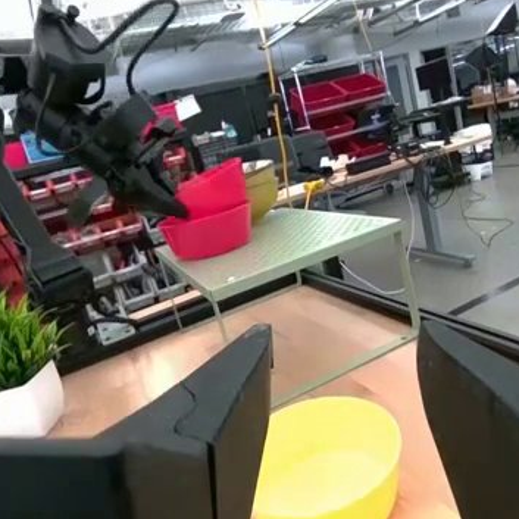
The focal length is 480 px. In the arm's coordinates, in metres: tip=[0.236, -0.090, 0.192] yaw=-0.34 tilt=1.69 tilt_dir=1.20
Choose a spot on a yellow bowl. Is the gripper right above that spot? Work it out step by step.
Yellow bowl: at (322, 456)
Where the gripper would land: below the image
Gap right in the image ~ -0.040 m
Gap up in the image ~ 0.218 m
Image right, in the arm's axes = (cos(yaw), sin(yaw)) = (cos(-0.34), sin(-0.34)) = (0.943, -0.333)
Image up, in the arm's axes = (-sin(yaw), cos(yaw)) = (0.333, 0.943)
Move = gap right * image right + gap up * image up = -0.040 * (0.943, -0.333) + 0.218 * (0.333, 0.943) = (0.035, 0.219) m
Goal = tip + move = (0.236, -0.090) + (0.035, 0.219) = (0.271, 0.129) m
Distance to move = sqrt(0.035**2 + 0.219**2) = 0.222 m
Lined up (within 0.02 m)? 0.222 >= 0.02, so no
